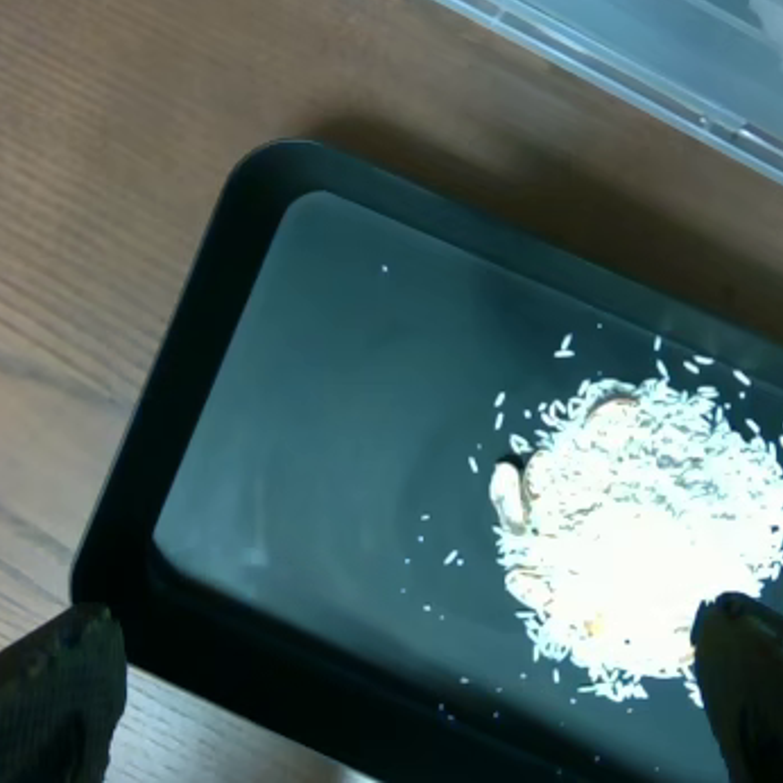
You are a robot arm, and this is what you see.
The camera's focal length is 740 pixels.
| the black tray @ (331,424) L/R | left |
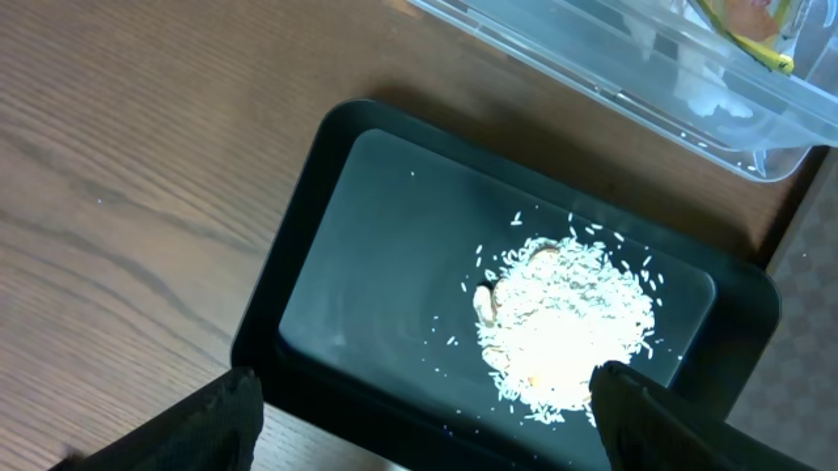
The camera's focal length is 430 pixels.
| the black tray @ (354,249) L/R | left |
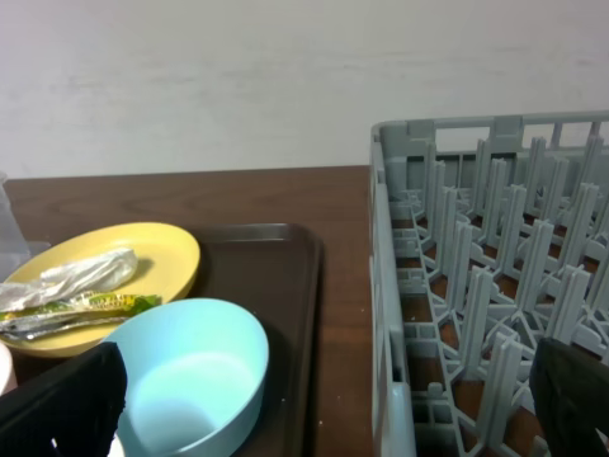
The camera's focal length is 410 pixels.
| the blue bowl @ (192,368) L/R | left |
